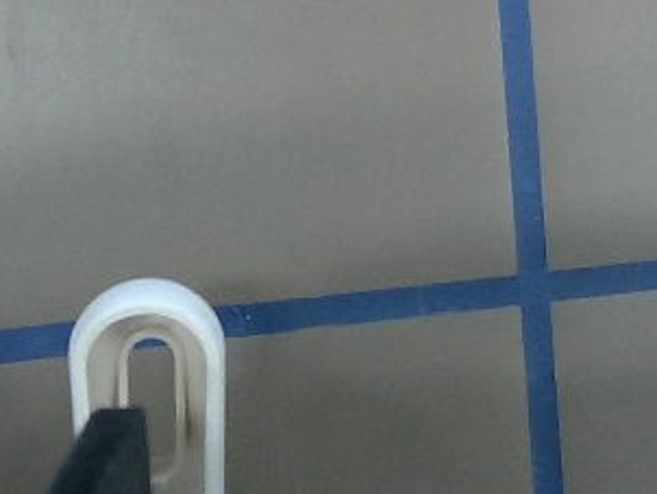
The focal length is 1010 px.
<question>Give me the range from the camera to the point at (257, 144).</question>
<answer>approximately 30.2 centimeters</answer>
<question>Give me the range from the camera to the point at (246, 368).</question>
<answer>approximately 30.6 centimeters</answer>
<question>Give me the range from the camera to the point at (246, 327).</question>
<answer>approximately 30.5 centimeters</answer>
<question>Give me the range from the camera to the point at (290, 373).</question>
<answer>approximately 30.8 centimeters</answer>
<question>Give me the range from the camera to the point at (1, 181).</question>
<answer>approximately 29.4 centimeters</answer>
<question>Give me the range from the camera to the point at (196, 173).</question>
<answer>approximately 30.1 centimeters</answer>
